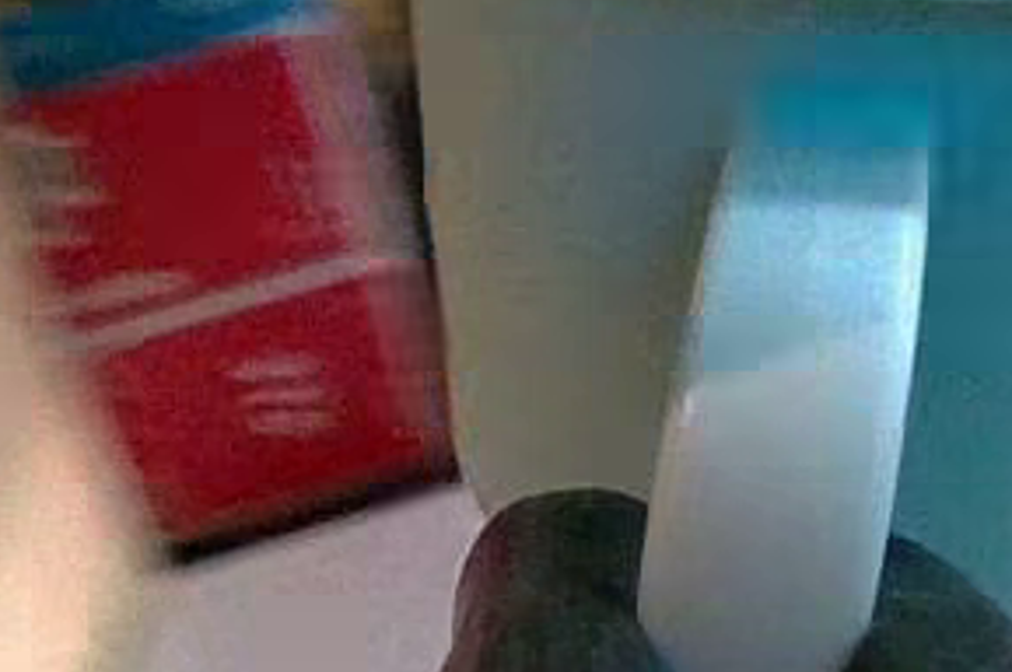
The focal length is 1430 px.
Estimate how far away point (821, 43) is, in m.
0.081
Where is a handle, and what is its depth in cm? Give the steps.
Location: (789, 393)
Opposite edges: (664, 435), (899, 471)
Size in pixels = √((899 - 664)² + (471 - 435)²) = 238 px
Physical size ≈ 1.3 cm
Distance from the camera = focal length · physical size / size in pixels = 1430 · 1.3 / 238 = 7.8 cm
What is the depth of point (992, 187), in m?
0.089
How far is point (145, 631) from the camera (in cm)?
60.0
